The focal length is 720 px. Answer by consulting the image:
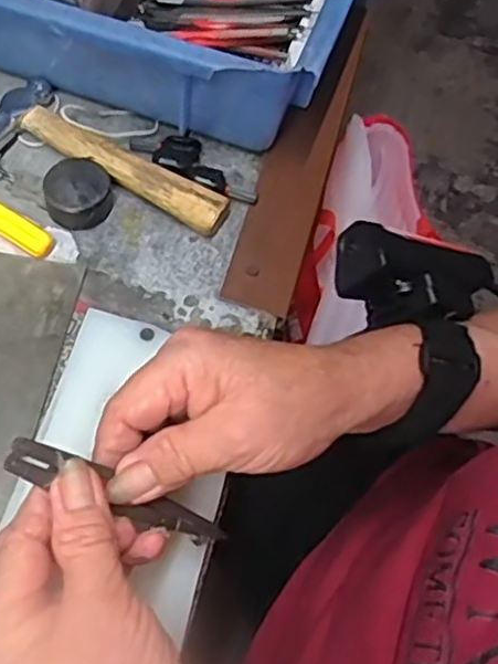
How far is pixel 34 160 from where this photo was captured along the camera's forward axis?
42.9 centimetres

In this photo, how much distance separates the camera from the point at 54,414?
14.10 inches

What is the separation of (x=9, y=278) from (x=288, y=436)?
0.645ft

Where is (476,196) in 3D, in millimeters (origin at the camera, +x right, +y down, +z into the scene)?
(387, -243, 1303)

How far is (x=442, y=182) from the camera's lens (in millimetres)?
1299

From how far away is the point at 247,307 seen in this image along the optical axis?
40.4 centimetres

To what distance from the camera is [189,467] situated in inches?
11.17

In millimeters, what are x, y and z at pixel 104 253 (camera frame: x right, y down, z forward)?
(-85, -46, 408)

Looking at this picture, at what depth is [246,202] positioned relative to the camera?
0.430 meters

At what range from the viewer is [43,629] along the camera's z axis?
23.8cm

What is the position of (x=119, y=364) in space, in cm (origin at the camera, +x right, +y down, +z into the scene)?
(-6.9, 1.5, 37.2)

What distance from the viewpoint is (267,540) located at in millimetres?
447

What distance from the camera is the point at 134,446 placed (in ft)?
0.943

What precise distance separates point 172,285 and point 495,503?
7.86 inches
